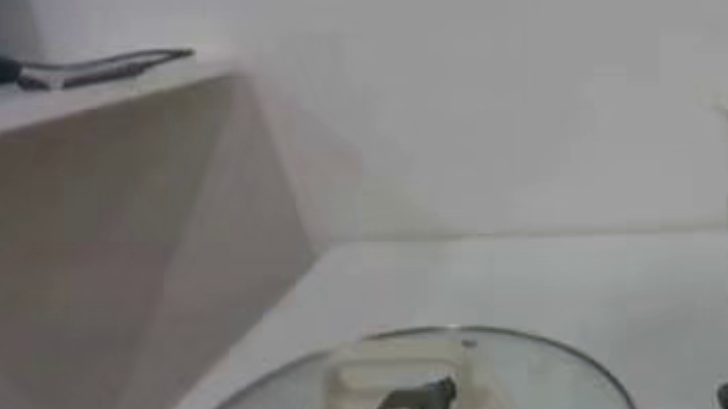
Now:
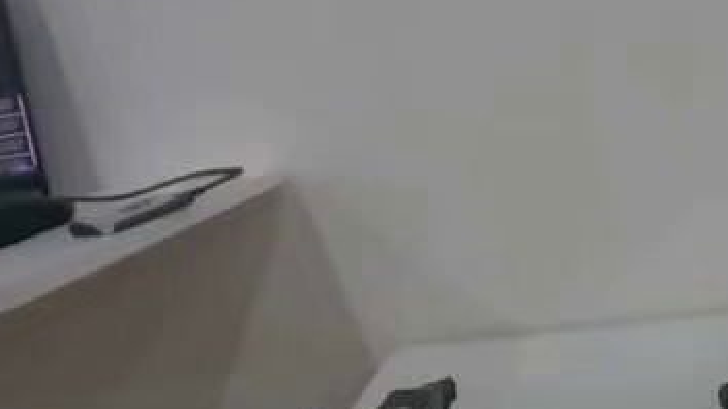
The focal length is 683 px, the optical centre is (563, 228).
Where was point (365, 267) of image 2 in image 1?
[311, 162]
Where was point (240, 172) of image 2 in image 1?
[191, 54]
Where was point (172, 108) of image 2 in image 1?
out of view
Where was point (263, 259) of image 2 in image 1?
[211, 146]
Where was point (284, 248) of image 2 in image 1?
[232, 137]
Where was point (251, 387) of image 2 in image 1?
[193, 272]
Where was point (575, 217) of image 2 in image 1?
[518, 129]
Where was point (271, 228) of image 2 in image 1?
[221, 116]
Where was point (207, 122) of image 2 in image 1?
[161, 4]
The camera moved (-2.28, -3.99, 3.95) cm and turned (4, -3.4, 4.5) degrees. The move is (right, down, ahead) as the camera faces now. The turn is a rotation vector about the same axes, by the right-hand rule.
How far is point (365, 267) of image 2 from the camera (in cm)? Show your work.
In image 1: (311, 162)
Lens distortion: small
Corrected for the turn = (311, 162) rotated by (-4, 3.4, -4.5) degrees = (354, 229)
Parallax in y = 229 - 267 = -38 px
Pixels from centre = 229 - 228 = 1 px
Depth = (focal length · move down - pixels from centre · move ahead) / parallax = (683 · (-3.99) - 1 · 3.95) / (-38) = (-2725.17 - 3.95) / (-38) = -2729.12 / (-38) = 71.8 cm
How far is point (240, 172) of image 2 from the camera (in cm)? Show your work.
In image 1: (191, 54)
Lens distortion: small
Corrected for the turn = (191, 54) rotated by (-4, 3.4, -4.5) degrees = (236, 135)
Parallax in y = 135 - 172 = -37 px
Pixels from centre = 135 - 228 = -93 px
Depth = (focal length · move down - pixels from centre · move ahead) / parallax = (683 · (-3.99) - (-93) · 3.95) / (-37) = (-2725.17 - (-367.35)) / (-37) = -2357.82 / (-37) = 63.7 cm
